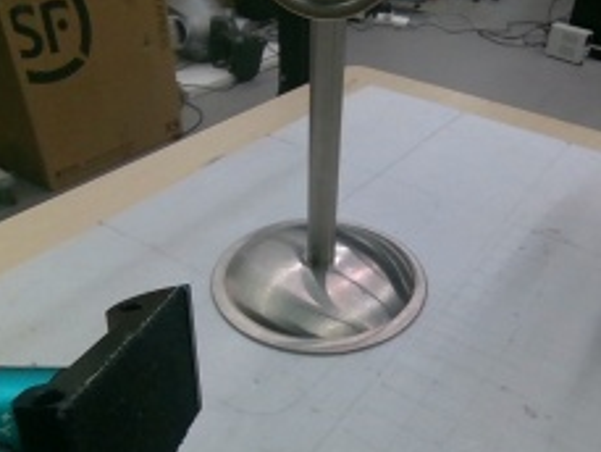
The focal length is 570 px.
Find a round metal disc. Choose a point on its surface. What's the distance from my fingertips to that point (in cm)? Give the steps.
Where the fingertips would meet: at (413, 326), depth ≈ 11.4 cm
Round metal disc: at (321, 311), depth ≈ 37.1 cm
Forward = object depth - fingertip depth = 37.1 - 11.4 = 25.7 cm
Right of the fingertips ≈ -3.8 cm
Down from the fingertips ≈ 0.7 cm
Straight-line distance = √(forward² + right² + down²) = √(25.7² + (-3.8)² + 0.7²) = 26.0 cm
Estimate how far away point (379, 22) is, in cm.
310.1
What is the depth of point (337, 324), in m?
0.364
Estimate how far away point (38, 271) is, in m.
0.386
